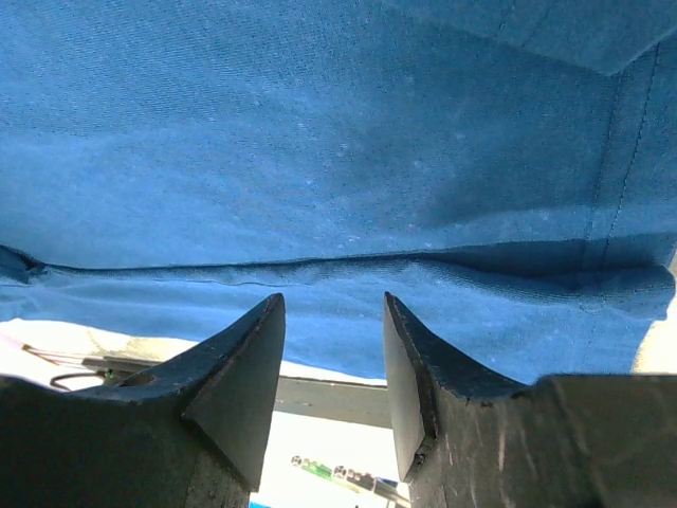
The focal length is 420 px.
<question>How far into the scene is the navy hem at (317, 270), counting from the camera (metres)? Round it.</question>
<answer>0.20 m</answer>
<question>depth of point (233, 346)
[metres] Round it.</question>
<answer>0.10 m</answer>
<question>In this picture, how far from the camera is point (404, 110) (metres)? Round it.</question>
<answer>0.12 m</answer>
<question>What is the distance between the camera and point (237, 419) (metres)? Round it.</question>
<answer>0.09 m</answer>
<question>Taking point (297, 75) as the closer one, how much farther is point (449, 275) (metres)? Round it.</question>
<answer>0.05 m</answer>
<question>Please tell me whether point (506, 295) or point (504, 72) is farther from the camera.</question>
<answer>point (506, 295)</answer>
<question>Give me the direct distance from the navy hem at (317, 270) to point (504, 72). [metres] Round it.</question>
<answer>0.12 m</answer>
